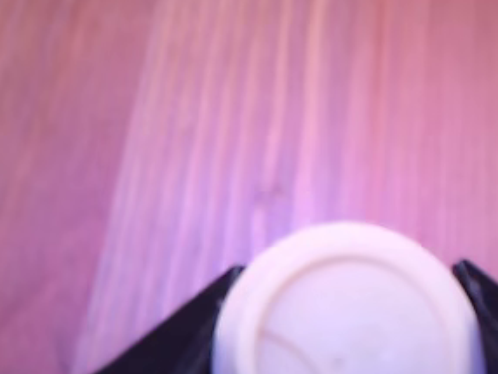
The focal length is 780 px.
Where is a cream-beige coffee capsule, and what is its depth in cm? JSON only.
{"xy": [349, 366], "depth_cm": 10.0}
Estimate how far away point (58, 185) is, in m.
0.154
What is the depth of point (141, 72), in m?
0.166
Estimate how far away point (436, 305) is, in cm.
10.3
